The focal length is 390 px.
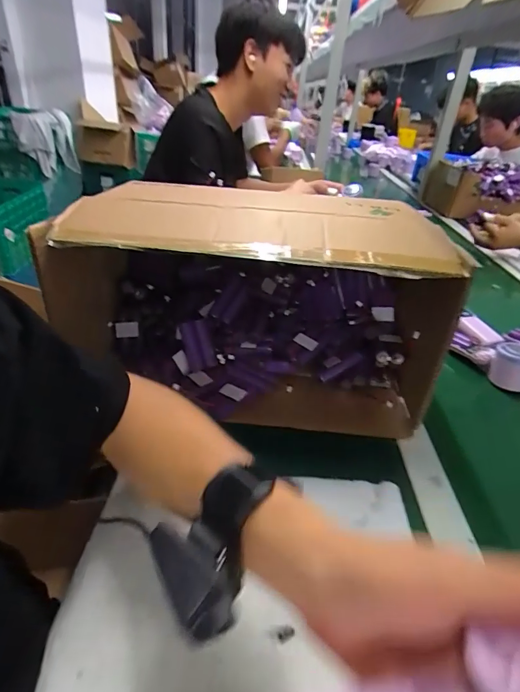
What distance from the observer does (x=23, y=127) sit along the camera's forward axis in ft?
7.06

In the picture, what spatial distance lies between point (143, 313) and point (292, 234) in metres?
0.24

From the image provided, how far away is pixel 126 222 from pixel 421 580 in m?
0.39

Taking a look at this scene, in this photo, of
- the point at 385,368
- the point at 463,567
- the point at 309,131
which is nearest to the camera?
the point at 463,567

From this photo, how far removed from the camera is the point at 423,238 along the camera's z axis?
439 mm

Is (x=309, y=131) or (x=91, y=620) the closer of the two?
(x=91, y=620)

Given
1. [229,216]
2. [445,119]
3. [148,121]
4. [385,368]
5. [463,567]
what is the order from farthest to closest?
[148,121] > [445,119] > [385,368] > [229,216] > [463,567]

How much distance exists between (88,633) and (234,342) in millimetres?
338

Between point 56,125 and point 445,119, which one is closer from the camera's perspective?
point 445,119

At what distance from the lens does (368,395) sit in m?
0.51

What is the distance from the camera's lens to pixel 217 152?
40.81 inches

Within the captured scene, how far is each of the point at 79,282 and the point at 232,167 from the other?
29.38 inches

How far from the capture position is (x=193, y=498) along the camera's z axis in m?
0.26

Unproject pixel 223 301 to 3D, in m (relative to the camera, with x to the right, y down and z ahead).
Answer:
(-0.053, -0.064, 0.569)

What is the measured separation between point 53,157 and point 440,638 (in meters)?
2.77

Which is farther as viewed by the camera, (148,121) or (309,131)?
(309,131)

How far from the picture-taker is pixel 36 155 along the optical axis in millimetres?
2267

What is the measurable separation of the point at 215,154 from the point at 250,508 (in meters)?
1.04

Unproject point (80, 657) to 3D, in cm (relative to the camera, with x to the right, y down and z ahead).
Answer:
(-12.1, 21.1, 26.5)

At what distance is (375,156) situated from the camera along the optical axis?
2.54 m

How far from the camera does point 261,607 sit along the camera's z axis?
0.30 meters

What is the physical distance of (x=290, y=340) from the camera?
1.750ft

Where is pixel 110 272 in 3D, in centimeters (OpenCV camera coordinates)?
(-19.5, -9.6, 51.1)
